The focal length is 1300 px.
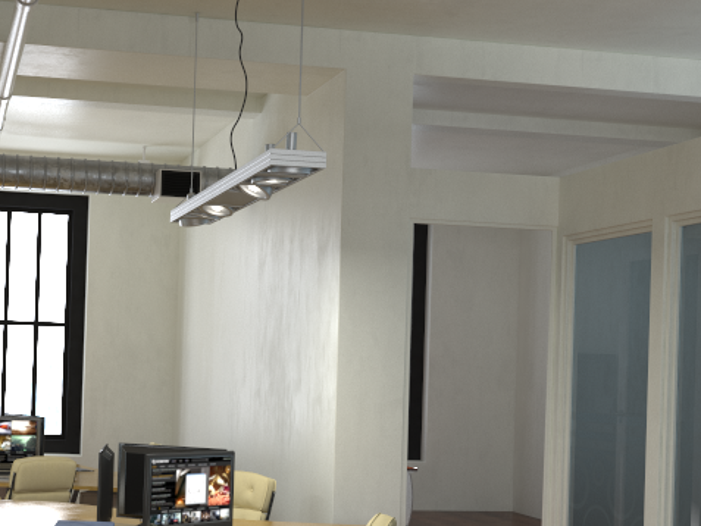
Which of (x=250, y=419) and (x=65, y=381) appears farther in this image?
(x=65, y=381)

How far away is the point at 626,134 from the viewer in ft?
45.5

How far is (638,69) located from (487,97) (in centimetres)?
200

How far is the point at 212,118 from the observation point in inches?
541

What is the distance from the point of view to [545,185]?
1057 cm

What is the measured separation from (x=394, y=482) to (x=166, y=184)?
12.8ft

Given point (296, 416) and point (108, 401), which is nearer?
point (296, 416)

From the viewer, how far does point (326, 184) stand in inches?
411

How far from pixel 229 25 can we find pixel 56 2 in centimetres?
131

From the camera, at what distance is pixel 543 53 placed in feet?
34.9

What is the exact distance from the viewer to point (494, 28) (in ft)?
33.2

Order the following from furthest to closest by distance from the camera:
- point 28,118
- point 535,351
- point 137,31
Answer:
point 535,351
point 28,118
point 137,31

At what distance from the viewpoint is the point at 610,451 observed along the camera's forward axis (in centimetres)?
974

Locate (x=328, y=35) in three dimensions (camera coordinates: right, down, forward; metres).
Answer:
(-0.19, -1.72, 10.10)

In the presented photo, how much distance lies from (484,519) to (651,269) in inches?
319

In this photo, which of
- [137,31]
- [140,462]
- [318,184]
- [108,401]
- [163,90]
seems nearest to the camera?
[140,462]

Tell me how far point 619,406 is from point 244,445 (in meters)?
4.28

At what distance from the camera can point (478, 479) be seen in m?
17.7

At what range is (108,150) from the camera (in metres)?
15.9

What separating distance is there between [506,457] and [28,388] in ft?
32.4

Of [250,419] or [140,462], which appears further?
[250,419]

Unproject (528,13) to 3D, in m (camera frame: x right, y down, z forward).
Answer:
(1.25, -1.77, 9.71)

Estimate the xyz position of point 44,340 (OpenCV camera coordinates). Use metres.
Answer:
(-5.70, 1.43, 23.80)
